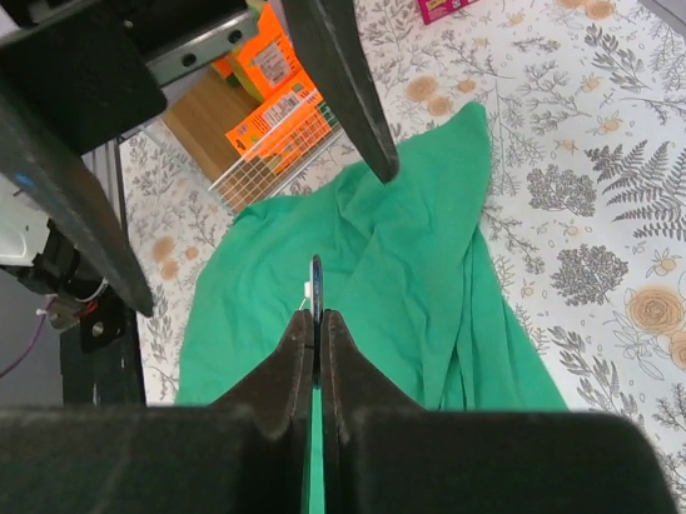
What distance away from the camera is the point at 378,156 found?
0.510ft

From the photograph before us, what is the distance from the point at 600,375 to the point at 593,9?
414mm

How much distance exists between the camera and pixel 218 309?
0.570 metres

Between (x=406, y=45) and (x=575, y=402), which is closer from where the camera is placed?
(x=575, y=402)

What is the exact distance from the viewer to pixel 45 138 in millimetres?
140

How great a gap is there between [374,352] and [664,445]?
0.242 meters

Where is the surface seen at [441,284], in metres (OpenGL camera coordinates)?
(0.095, -0.027, -0.481)

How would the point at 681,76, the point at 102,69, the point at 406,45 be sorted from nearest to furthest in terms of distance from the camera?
the point at 102,69, the point at 681,76, the point at 406,45

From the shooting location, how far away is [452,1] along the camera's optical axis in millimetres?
631

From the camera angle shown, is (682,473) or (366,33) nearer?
(682,473)

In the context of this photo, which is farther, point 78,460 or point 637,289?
point 637,289

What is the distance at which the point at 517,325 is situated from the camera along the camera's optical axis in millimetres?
451

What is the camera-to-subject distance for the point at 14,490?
3.0 centimetres

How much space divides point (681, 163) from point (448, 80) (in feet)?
0.867

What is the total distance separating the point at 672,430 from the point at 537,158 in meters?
0.275

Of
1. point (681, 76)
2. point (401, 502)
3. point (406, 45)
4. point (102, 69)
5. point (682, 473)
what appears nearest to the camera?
point (401, 502)

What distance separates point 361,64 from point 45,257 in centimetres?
56.0

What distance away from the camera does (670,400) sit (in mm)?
388

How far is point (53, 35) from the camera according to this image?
147 mm

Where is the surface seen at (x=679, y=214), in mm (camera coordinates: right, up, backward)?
(296, 38, -440)

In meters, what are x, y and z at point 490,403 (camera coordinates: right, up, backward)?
(0.128, -0.127, -0.432)

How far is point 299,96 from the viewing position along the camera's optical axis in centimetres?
60.3
